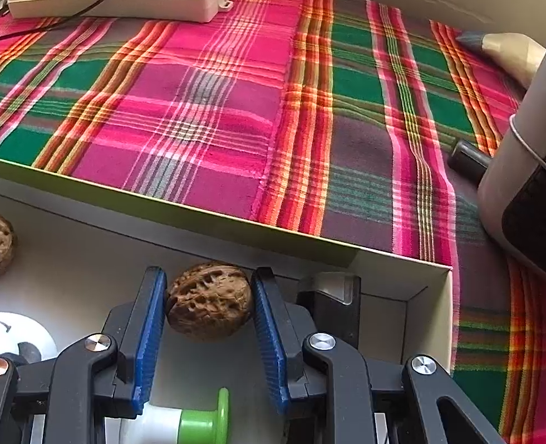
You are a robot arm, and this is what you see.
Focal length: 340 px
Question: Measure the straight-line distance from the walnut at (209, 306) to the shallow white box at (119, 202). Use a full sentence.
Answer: The direct distance between the walnut at (209, 306) and the shallow white box at (119, 202) works out to 5.3 centimetres.

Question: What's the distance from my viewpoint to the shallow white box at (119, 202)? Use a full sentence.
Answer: Measured from the camera, the shallow white box at (119, 202) is 11.8 centimetres away.

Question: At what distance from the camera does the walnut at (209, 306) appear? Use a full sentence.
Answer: The range from the camera to the walnut at (209, 306) is 10.3 centimetres.

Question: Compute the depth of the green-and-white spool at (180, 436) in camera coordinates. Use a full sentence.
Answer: Seen from the camera, the green-and-white spool at (180, 436) lies at a depth of 8.5 centimetres.

